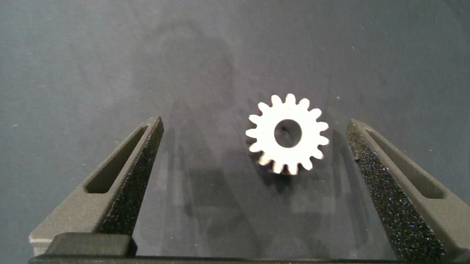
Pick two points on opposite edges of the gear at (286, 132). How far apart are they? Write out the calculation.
Physical span ≈ 4.2 cm
Endpoints: (285, 97), (289, 172)
Span in the image = √((289 - 285)² + (172 - 97)²) = 75 px
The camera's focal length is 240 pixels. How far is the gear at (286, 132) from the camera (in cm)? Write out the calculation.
Distance from the camera = focal length × physical span / span in the image = 240 × 4.2 / 75 = 13.4 cm
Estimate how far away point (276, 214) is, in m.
0.14
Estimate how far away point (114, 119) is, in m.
0.15
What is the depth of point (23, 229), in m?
0.14
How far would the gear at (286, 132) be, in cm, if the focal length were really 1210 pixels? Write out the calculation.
Distance from the camera = focal length × physical span / span in the image = 1210 × 4.2 / 75 = 67.8 cm
